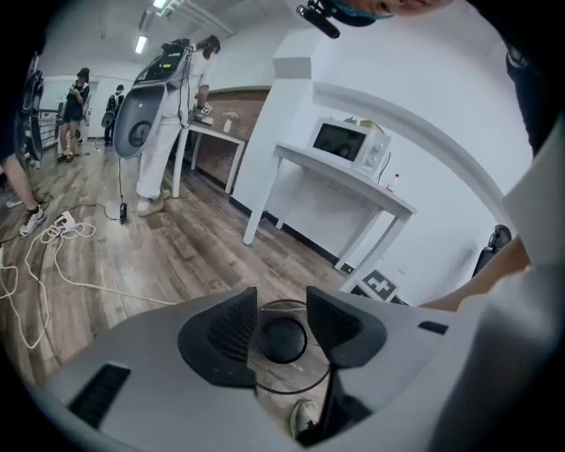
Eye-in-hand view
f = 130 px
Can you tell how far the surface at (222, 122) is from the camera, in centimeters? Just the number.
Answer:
158.9
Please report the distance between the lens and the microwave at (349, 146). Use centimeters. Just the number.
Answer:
59.1
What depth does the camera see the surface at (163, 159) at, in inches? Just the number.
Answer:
27.1
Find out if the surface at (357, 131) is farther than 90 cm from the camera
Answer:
no
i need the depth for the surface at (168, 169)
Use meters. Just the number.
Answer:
1.661
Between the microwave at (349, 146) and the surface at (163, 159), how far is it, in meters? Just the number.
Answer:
1.169
